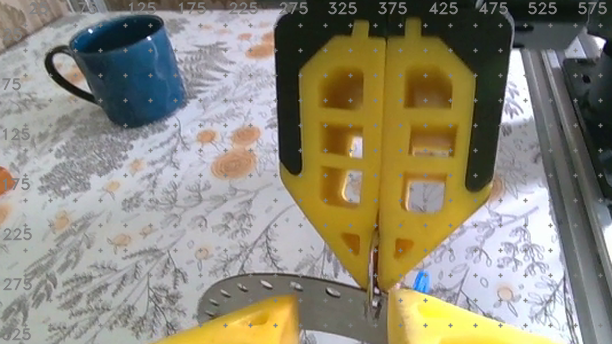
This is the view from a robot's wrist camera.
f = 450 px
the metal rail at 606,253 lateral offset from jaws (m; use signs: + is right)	0.171
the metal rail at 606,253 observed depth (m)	0.283
